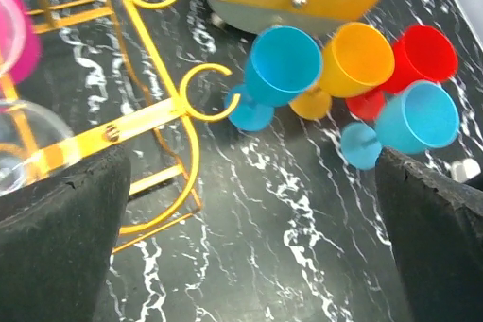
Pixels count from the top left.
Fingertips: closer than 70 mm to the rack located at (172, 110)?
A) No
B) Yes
A
